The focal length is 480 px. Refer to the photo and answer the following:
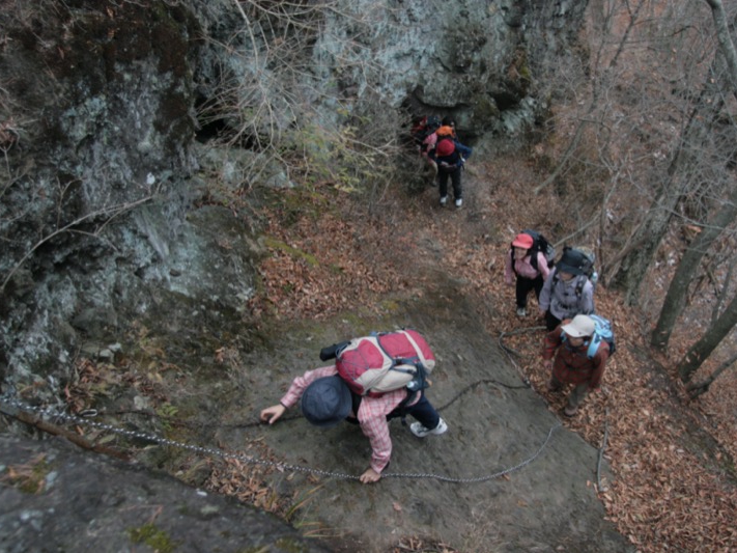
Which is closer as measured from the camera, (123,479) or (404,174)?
(123,479)

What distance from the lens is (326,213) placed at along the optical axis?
9.63m

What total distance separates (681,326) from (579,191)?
5.49 meters

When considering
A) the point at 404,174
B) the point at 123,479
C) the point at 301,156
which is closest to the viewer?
the point at 123,479

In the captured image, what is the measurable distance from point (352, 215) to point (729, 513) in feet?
26.3

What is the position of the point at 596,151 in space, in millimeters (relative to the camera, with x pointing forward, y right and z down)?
(16088, 7762, -4230)

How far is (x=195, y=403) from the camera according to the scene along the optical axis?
510 centimetres

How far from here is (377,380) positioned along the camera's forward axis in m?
4.23

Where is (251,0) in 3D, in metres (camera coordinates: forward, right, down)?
(6.90, -1.66, -3.92)

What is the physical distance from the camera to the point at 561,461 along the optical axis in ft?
21.7

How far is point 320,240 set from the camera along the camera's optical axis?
29.0 ft

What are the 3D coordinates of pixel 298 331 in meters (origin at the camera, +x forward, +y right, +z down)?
(6.76, -0.98, 0.77)

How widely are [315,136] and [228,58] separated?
6.42 feet

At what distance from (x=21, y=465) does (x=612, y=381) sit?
344 inches

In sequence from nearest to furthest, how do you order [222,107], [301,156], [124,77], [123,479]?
[123,479], [124,77], [222,107], [301,156]

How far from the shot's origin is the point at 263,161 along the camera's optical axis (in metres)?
8.68

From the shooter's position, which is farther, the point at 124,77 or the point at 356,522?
the point at 124,77

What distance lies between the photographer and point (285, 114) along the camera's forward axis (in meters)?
7.91

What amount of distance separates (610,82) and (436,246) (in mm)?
6856

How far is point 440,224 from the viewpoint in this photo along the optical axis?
40.7 ft

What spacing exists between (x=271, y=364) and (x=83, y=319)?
2.10 meters

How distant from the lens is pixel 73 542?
240 centimetres

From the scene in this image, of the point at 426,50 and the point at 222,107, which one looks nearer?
the point at 222,107
